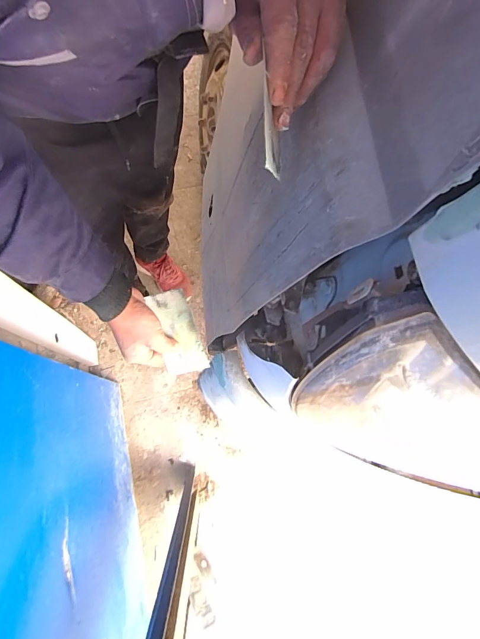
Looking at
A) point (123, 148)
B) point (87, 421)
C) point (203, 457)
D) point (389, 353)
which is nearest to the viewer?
point (389, 353)

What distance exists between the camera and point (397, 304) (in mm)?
255

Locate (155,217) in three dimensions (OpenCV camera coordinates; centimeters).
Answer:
(-24.5, -30.0, 93.6)

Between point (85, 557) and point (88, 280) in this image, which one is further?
point (85, 557)

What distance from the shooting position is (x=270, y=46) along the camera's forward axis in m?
0.229

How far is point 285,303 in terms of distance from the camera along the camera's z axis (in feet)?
1.384

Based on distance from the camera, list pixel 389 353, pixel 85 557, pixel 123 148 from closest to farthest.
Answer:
pixel 389 353
pixel 123 148
pixel 85 557

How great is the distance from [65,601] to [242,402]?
403 mm

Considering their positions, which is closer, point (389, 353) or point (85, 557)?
point (389, 353)

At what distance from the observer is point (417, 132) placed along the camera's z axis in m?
0.203

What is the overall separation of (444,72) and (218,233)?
0.468 metres

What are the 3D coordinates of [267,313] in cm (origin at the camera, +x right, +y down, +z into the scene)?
(3.5, -1.2, 47.3)

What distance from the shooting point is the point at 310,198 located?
298 mm

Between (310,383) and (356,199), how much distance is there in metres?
0.188

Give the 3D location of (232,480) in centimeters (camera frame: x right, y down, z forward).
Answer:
(-3.1, 49.9, 118.2)

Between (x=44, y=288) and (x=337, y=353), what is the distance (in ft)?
3.682

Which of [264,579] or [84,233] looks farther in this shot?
[264,579]

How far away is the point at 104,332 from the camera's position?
1.214 m

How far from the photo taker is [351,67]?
26.3 centimetres

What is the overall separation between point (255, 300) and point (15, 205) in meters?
0.291

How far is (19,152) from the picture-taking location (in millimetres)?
311

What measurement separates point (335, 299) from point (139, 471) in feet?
3.146

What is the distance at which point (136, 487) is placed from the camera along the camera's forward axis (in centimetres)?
110.1
